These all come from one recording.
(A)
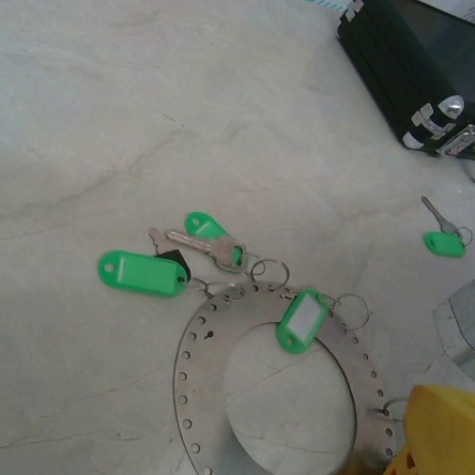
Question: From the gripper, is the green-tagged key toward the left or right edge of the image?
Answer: Left.

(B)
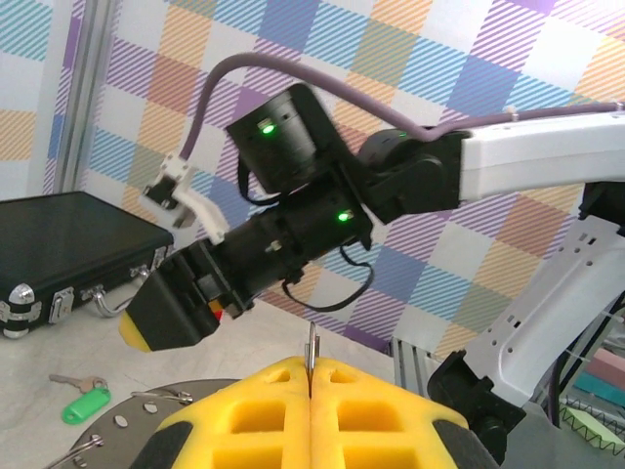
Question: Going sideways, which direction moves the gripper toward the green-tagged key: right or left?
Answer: Left.

